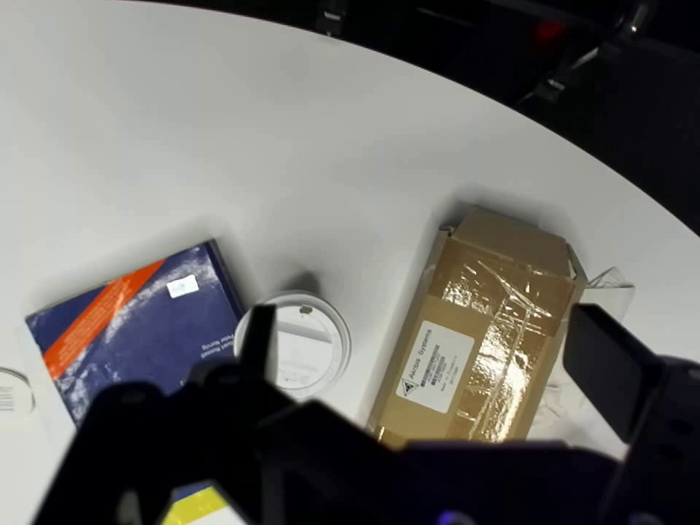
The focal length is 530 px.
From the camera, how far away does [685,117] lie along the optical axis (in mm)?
1425

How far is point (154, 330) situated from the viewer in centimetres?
48.3

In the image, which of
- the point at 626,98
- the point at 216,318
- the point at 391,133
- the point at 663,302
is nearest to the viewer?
the point at 216,318

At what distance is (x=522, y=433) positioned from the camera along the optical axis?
0.527 meters

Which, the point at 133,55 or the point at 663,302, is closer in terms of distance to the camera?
the point at 133,55

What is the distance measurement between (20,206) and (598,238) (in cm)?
58.1

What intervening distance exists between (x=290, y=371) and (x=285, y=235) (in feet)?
0.540

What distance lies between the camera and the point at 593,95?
4.584ft

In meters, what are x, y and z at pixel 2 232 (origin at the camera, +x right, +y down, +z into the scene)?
(-0.341, -0.029, 0.506)

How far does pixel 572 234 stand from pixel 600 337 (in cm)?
45.4

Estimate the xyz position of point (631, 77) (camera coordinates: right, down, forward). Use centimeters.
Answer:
(71.1, -46.9, 140.2)

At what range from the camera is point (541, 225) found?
561 millimetres

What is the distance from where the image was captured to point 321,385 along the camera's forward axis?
42.2cm

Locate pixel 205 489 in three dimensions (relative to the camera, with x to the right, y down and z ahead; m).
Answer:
(-0.136, 0.214, 0.496)

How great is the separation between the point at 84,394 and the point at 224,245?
0.621ft

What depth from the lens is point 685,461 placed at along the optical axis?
87 mm

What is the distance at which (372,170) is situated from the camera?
1.772ft

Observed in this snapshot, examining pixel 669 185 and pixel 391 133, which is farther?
pixel 669 185

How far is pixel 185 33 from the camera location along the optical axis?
0.513 m

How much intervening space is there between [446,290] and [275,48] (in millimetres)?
287

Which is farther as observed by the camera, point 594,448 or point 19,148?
point 594,448

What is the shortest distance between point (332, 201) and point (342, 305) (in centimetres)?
10.7

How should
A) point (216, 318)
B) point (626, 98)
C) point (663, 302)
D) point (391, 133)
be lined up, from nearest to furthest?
1. point (216, 318)
2. point (391, 133)
3. point (663, 302)
4. point (626, 98)
